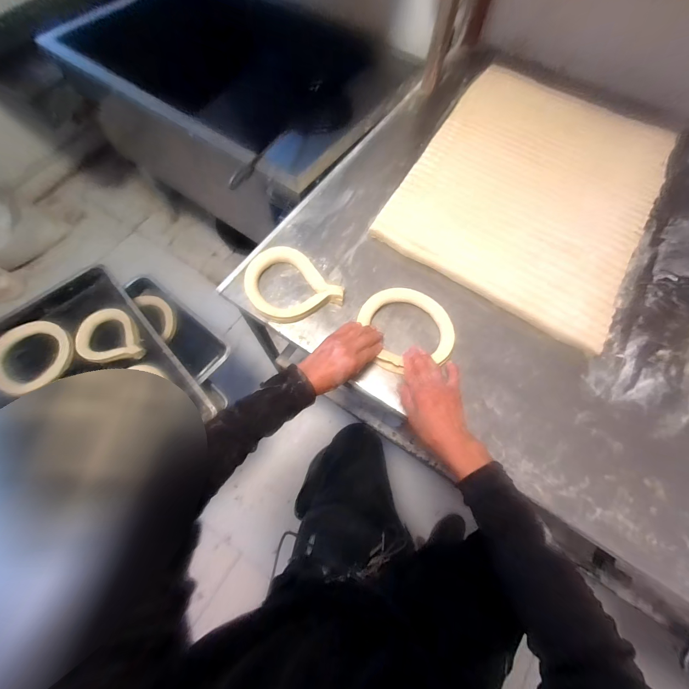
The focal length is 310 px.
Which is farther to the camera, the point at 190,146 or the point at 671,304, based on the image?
the point at 190,146

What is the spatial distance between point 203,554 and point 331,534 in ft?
2.66

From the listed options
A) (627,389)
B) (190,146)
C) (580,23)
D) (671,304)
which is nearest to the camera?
(627,389)

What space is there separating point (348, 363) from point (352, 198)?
0.41m

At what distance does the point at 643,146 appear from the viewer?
2.367 ft

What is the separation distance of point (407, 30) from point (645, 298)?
1.12 meters

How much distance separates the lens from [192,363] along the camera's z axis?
91.2 centimetres

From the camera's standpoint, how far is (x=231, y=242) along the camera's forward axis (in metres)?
1.58

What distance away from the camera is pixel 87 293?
86.7cm

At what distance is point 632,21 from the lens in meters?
0.70

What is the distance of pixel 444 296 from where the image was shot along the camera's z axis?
60.0 cm

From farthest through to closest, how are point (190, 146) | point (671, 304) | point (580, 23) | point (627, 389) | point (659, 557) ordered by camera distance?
point (190, 146) > point (580, 23) > point (671, 304) > point (627, 389) > point (659, 557)

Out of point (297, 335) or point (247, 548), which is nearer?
point (297, 335)

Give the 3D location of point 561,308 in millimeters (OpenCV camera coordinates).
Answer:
(398, -67, 568)

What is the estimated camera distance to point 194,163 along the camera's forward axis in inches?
42.57

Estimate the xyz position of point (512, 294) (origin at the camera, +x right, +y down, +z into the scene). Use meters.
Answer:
(0.317, -0.095, 0.583)

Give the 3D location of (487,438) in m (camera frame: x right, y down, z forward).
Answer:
(0.230, 0.150, 0.498)

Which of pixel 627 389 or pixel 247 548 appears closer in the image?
pixel 627 389

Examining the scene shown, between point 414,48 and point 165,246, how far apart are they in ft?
4.87

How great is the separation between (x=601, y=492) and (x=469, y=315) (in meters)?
0.34

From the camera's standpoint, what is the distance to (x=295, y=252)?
1.966 feet

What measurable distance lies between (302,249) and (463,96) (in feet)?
2.16

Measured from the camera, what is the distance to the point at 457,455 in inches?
16.86
